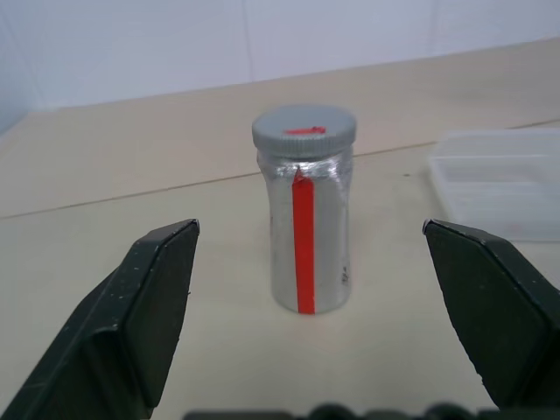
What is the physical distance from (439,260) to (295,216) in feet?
0.301

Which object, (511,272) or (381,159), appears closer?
(511,272)

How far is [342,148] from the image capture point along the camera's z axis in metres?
0.166

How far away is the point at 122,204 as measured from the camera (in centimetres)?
33.4

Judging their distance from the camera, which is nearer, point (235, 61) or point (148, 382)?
point (148, 382)

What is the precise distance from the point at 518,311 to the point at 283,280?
5.83 inches

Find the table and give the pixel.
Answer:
(96,236)

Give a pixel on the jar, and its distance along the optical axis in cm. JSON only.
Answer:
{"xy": [307, 236], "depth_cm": 18.3}

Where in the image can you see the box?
(499, 184)

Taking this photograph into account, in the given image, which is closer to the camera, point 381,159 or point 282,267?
point 282,267

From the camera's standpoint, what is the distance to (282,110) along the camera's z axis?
180mm

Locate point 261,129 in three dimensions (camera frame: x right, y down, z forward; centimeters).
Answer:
(-1.0, -4.0, 16.5)

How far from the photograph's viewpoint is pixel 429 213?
0.268m

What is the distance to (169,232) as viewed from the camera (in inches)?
3.31

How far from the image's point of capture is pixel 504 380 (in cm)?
6.9

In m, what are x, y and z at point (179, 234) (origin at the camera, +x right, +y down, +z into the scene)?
(-0.025, 0.006, 0.085)

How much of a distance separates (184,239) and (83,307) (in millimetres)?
30

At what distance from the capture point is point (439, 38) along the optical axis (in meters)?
0.716

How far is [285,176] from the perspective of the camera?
0.550 feet
